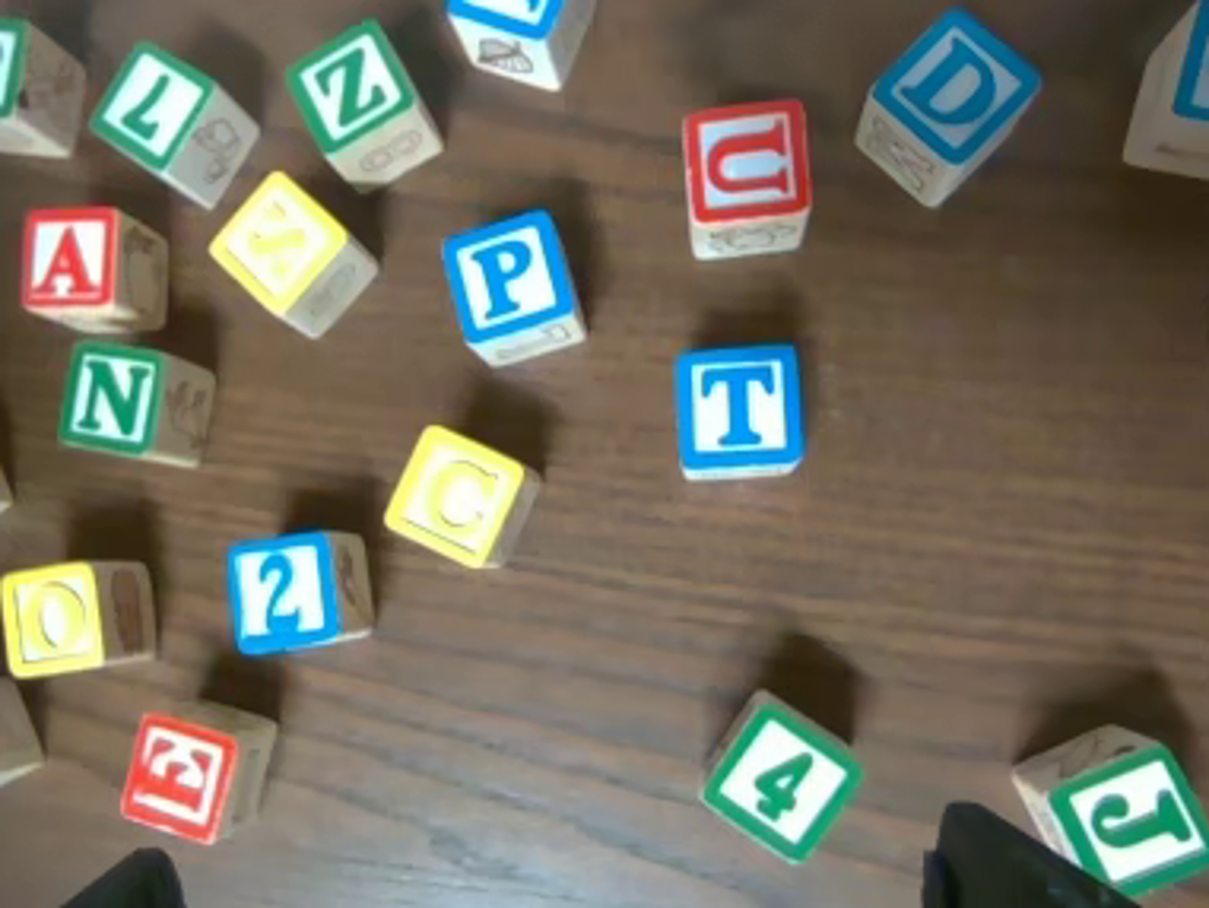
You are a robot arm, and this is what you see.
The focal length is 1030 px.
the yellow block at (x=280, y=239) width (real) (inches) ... 1.1
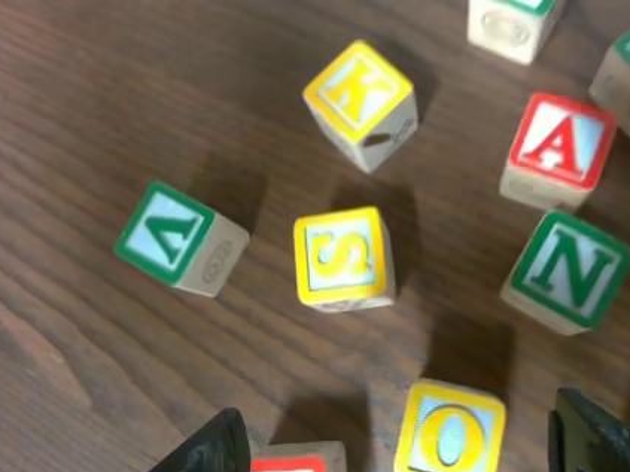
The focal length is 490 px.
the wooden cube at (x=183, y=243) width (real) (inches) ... 1.6
